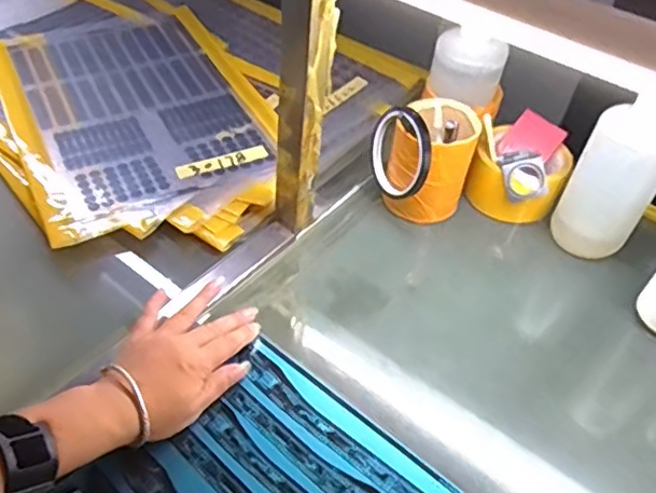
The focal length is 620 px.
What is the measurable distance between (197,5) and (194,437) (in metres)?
0.75

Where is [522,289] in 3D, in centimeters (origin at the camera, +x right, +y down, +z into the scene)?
(19.0, 4.4, 64.3)

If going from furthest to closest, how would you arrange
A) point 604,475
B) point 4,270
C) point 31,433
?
point 4,270 > point 604,475 > point 31,433

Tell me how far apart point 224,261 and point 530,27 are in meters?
0.34

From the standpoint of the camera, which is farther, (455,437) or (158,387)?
(455,437)

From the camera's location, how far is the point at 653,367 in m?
0.61

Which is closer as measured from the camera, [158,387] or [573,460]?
[158,387]

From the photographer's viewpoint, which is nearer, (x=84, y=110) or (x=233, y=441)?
(x=233, y=441)

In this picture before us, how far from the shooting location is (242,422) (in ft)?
1.64

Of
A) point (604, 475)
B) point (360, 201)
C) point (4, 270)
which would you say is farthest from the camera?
point (360, 201)

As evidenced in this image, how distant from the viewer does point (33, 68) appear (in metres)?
0.79

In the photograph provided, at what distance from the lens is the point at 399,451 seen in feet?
1.61

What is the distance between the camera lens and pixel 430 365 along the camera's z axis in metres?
0.56

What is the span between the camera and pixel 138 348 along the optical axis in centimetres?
48.8

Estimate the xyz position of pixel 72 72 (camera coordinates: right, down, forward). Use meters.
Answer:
(-0.334, -0.225, 0.794)

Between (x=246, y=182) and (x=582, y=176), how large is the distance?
335 millimetres

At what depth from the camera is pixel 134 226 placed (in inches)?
24.04

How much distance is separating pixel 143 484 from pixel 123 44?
2.029 feet

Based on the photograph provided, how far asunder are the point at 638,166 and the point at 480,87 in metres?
0.17

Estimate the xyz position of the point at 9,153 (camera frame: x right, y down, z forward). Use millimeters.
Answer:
(-358, -104, 669)

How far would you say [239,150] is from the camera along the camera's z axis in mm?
708

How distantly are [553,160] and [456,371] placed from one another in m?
0.27

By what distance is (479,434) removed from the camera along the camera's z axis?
522 mm
